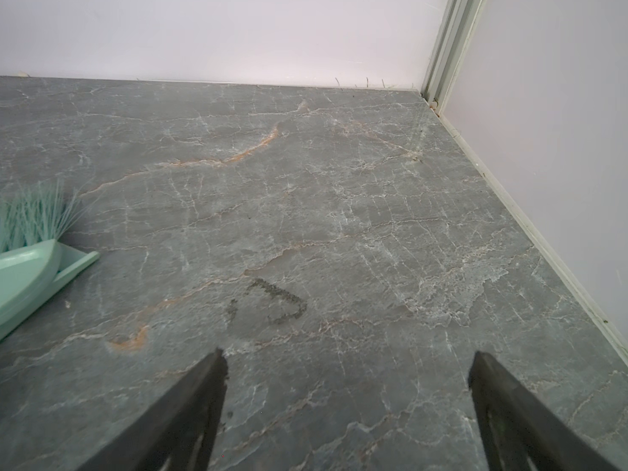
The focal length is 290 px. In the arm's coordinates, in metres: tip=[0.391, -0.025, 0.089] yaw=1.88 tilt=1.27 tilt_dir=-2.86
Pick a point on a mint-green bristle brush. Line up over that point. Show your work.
Mint-green bristle brush: at (33, 218)
Spot straight below the gripper: (329, 426)
Gap right in the image ≈ -0.213 m
Gap up in the image ≈ 0.108 m
Image right, in the arm's axes = (cos(yaw), sin(yaw)) = (cos(1.88), sin(1.88)) = (-0.304, 0.953)
Image up, in the arm's axes = (-sin(yaw), cos(yaw)) = (-0.953, -0.304)
Move = gap right * image right + gap up * image up = -0.213 * (-0.304, 0.953) + 0.108 * (-0.953, -0.304) = (-0.038, -0.236) m
Target = tip + move = (0.391, -0.025) + (-0.038, -0.236) = (0.353, -0.261) m
Distance to move = sqrt((-0.038)^2 + (-0.236)^2) = 0.239 m
Lined up before moving (within 0.02 m)? 0.239 >= 0.02, so no
